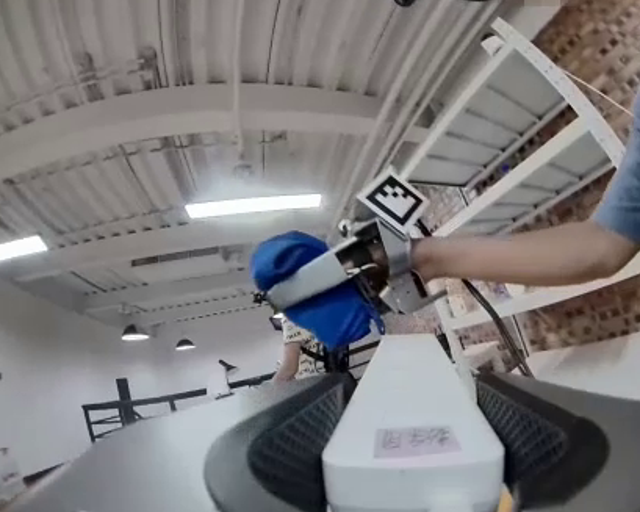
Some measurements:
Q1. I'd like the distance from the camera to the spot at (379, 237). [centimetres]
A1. 22.2

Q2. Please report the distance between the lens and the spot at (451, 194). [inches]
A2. 66.8

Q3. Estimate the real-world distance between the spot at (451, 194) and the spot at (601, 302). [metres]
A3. 1.366

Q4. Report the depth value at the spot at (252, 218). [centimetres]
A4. 319.3

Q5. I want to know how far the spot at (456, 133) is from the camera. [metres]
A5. 0.891

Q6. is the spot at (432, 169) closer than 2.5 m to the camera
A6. Yes

